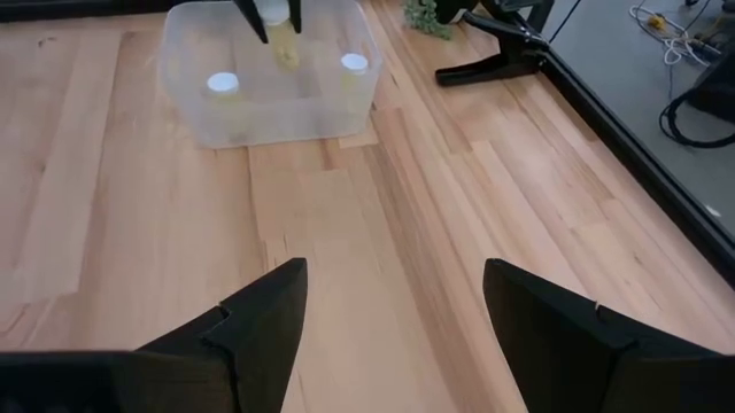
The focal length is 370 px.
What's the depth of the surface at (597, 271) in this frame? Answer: Around 32.4 centimeters.
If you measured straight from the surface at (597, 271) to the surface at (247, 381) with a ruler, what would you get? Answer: Around 34.3 centimeters.
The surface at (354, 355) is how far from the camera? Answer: Around 26.9 centimeters.
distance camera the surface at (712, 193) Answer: Around 154.7 centimeters.
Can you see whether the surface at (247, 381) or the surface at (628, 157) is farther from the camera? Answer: The surface at (628, 157).
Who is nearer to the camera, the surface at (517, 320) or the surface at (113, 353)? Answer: The surface at (113, 353).
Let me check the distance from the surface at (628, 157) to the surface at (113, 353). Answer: Around 47.9 centimeters.
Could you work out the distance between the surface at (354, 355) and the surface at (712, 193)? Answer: Around 194.9 centimeters.
